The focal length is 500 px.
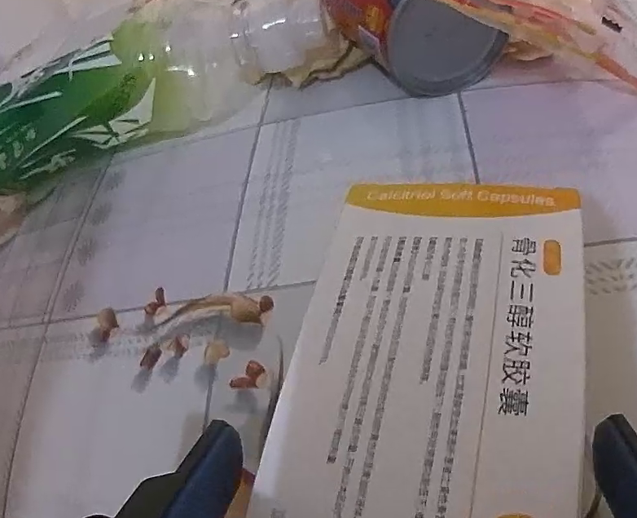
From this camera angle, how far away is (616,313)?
0.141 m

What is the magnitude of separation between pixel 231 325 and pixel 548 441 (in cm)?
12.2

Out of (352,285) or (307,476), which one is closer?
(307,476)

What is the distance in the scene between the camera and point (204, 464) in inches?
3.74

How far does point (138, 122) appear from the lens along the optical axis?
24.9 centimetres

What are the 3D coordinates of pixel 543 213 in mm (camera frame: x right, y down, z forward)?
(64, -14, 133)

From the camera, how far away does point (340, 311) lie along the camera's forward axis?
132 mm

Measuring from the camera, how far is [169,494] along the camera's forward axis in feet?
0.273

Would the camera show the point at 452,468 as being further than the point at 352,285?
No

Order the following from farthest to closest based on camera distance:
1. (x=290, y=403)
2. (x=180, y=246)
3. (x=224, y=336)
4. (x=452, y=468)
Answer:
(x=180, y=246), (x=224, y=336), (x=290, y=403), (x=452, y=468)

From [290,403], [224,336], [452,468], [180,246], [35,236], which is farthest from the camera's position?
[35,236]

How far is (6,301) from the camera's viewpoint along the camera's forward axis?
24.3 centimetres

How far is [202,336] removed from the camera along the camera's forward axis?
0.186 metres

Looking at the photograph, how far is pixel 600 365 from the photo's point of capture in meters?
0.134

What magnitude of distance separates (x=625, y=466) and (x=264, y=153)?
203 mm

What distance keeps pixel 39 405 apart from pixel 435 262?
0.588ft

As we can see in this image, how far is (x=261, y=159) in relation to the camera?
0.779 ft

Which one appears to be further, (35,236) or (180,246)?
(35,236)

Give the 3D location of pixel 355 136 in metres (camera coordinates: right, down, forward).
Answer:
(0.016, -0.057, 0.228)

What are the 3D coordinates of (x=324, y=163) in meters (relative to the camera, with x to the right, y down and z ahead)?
(0.002, -0.042, 0.222)

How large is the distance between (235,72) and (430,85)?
10.0 centimetres

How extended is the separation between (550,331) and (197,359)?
124mm

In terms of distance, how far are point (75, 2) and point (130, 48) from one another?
1203 millimetres
